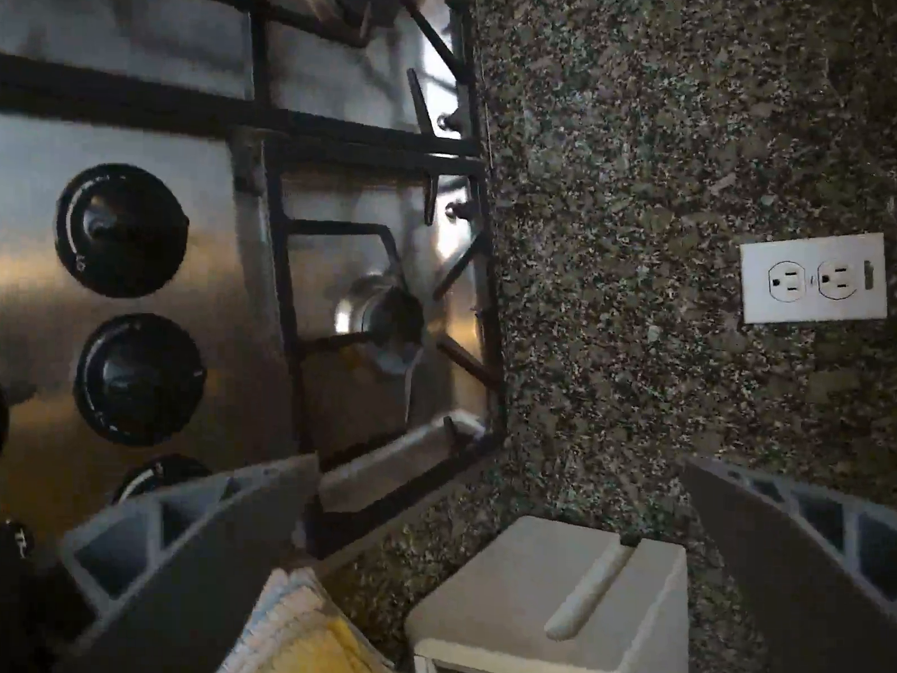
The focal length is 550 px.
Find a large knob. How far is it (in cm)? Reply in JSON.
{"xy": [121, 233], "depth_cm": 25.2}
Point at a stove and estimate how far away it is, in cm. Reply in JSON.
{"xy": [140, 183], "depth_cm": 26.4}
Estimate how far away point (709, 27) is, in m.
0.453
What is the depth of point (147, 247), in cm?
26.5
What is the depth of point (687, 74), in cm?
46.8
